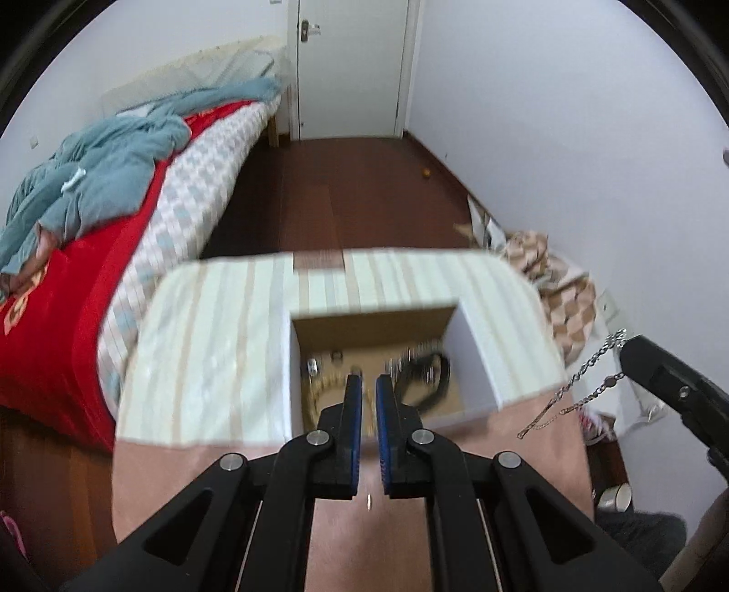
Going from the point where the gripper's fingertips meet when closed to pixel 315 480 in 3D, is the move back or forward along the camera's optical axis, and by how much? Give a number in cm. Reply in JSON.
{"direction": "back", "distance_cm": 6.5}

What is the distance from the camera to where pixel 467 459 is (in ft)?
0.235

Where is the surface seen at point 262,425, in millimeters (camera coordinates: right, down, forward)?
(-107, 119, 256)

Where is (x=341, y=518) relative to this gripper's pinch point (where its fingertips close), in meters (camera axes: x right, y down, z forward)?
(-0.023, 0.160, 0.076)

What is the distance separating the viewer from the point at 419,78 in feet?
5.022

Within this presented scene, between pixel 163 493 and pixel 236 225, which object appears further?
pixel 236 225

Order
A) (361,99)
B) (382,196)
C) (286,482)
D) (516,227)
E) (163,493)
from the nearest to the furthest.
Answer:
(286,482)
(163,493)
(516,227)
(382,196)
(361,99)

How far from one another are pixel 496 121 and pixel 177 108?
1.819 meters

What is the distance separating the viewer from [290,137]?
74.85 inches

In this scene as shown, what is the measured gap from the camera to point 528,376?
0.309 m

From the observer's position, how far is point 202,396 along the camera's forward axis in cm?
26.4

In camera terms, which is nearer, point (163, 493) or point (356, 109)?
point (163, 493)

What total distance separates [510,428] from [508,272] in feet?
0.818

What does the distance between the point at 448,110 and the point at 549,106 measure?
0.846 metres

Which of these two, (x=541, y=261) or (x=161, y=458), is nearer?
(x=161, y=458)

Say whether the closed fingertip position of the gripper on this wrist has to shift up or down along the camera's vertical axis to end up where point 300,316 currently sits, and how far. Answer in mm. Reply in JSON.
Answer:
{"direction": "up", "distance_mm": 28}

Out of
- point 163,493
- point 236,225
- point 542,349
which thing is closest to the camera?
point 163,493

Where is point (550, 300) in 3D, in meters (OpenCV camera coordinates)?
(0.549, -0.027, 0.706)

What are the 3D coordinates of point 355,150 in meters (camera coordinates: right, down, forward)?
(-0.082, -1.166, 1.809)

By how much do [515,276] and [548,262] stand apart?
1.444 ft

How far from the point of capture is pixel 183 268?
378mm

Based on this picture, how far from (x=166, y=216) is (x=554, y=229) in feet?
3.846

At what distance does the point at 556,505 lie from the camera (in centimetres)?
4.3

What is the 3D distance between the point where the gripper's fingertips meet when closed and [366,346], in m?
0.190

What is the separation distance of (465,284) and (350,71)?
210.0 centimetres

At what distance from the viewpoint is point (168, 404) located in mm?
251

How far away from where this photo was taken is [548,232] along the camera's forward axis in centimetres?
86.3
